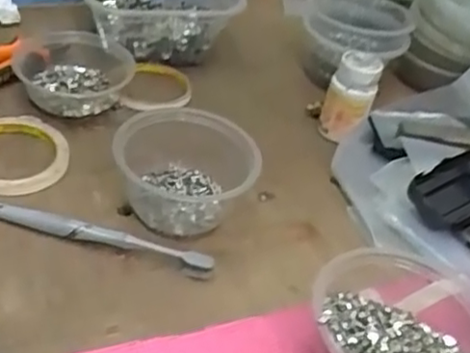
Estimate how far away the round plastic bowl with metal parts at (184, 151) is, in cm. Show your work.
Edge pixels: (114, 160), (262, 160)
Physical span: about 12.2 cm
Span in the image = 262 - 114 = 148 px
Focal length: about 660 px
Distance from the camera = focal length * physical span / span in the image = 660 * 12.2 / 148 = 54.4 cm
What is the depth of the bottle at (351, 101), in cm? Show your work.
Edge pixels: (366, 52), (333, 142)
Physical span: about 9.3 cm
Span in the image = sqrt((366 - 333)^2 + (142 - 52)^2) = 96 px
Distance from the camera = focal length * physical span / span in the image = 660 * 9.3 / 96 = 63.9 cm
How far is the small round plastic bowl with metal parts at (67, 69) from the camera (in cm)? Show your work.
Edge pixels: (11, 67), (135, 67)
Physical span: about 12.4 cm
Span in the image = 135 - 11 = 124 px
Distance from the camera = focal length * physical span / span in the image = 660 * 12.4 / 124 = 66.0 cm
